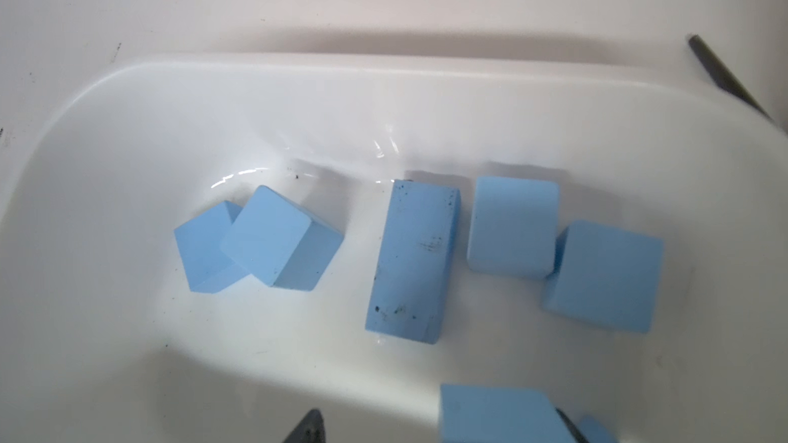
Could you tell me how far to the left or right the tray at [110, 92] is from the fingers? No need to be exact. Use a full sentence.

With respect to the gripper tips, the lateral displacement of the tray at [110, 92] is 0.11 meters to the left.

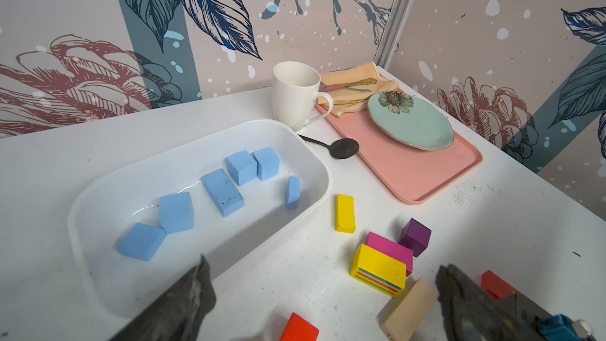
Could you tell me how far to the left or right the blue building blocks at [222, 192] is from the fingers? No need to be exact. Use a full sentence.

With respect to the gripper tips, the lateral displacement of the blue building blocks at [222, 192] is 0.13 meters to the left.

